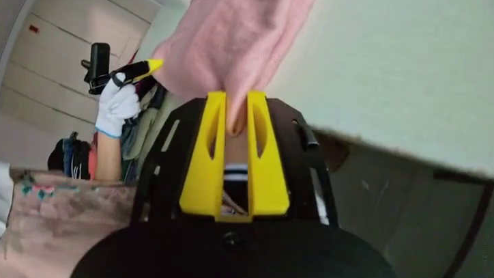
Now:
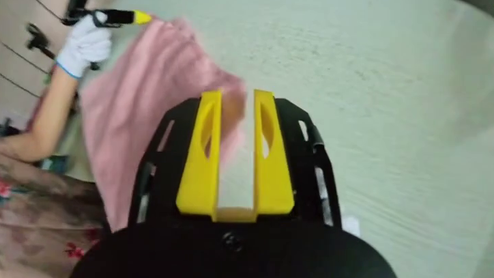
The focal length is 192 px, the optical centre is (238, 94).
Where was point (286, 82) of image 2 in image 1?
out of view
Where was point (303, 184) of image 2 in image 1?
on the gripper
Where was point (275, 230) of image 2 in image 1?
on the gripper
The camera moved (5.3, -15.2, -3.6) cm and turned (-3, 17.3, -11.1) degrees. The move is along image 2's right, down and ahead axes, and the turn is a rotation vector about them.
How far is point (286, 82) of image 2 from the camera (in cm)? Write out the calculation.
Match in image 1: out of view, so can't triangulate
Depth by eye: about 24.2 cm
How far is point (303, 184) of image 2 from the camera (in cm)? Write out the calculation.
Match in image 1: it moves with the camera, so can't triangulate
Depth by eye: about 6.6 cm
